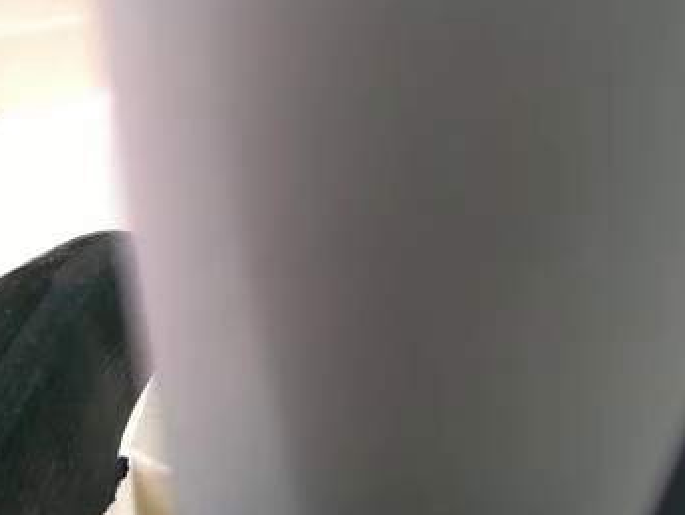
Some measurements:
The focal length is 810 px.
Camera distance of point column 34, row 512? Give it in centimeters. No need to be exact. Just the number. 7
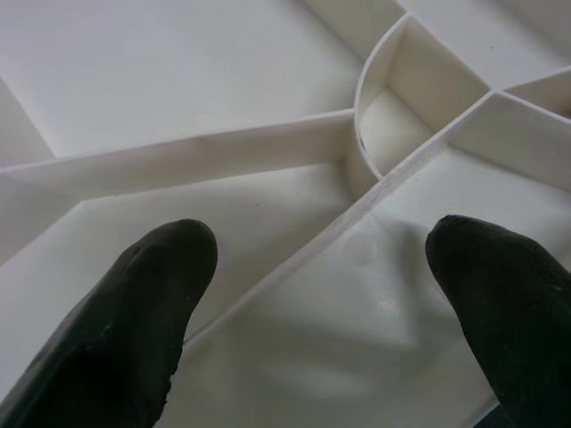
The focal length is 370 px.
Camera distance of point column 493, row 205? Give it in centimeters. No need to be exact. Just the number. 12
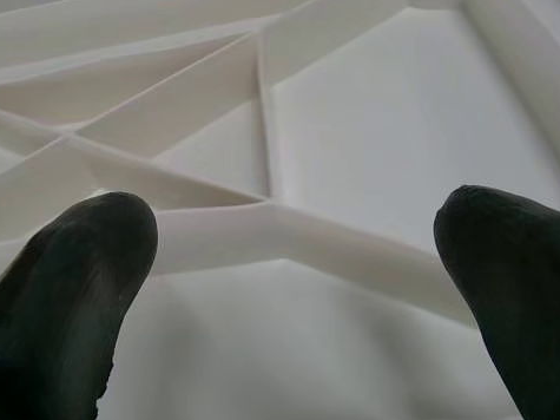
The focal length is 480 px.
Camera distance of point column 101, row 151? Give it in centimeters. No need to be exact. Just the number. 16
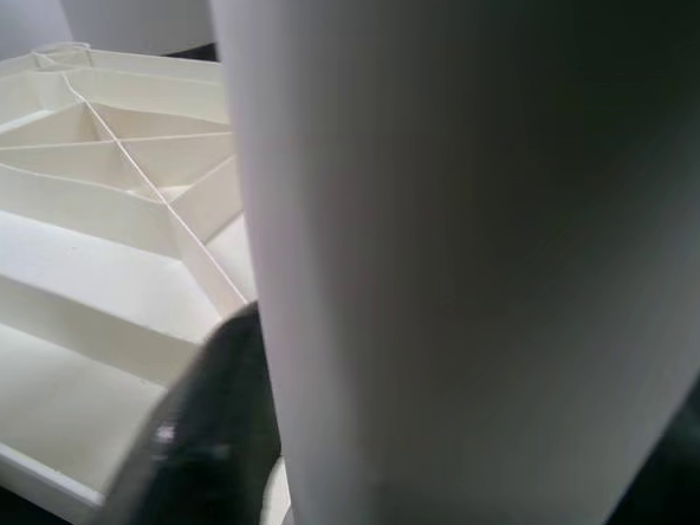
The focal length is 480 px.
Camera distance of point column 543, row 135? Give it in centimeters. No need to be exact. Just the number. 4
